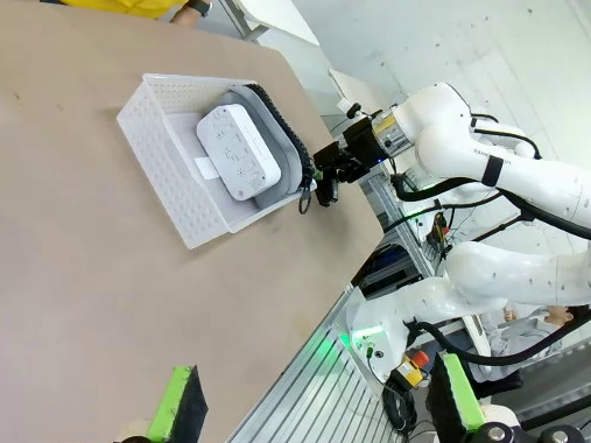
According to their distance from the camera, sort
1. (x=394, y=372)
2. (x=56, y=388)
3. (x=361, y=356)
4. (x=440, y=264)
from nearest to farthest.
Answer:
(x=56, y=388), (x=361, y=356), (x=394, y=372), (x=440, y=264)

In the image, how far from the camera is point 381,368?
0.995m

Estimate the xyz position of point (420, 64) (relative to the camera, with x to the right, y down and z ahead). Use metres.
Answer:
(1.073, -1.355, 3.370)

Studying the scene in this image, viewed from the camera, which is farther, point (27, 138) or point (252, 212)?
point (252, 212)

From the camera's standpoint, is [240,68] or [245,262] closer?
[245,262]

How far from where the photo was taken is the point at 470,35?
3143 millimetres

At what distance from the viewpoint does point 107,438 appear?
0.303 metres

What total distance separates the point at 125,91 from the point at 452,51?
3373 millimetres

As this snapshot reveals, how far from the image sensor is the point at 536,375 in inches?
133.59

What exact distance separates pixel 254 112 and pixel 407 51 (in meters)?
3.209

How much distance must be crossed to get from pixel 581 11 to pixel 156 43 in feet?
12.063

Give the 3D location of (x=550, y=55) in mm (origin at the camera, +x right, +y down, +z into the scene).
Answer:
(2133, -1411, 2899)

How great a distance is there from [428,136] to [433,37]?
308.6 cm

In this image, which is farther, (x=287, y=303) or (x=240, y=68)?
(x=240, y=68)

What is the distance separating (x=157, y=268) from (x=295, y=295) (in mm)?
258

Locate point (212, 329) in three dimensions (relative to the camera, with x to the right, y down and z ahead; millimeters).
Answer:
(-96, 125, 473)

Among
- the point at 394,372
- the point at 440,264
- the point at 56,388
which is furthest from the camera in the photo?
the point at 440,264

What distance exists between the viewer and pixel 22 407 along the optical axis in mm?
257

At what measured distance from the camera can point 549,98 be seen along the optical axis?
298.0 centimetres

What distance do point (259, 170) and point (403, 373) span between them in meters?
0.764

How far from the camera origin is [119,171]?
0.460 m

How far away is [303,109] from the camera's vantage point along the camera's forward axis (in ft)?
3.468

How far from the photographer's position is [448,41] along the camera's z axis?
3226mm
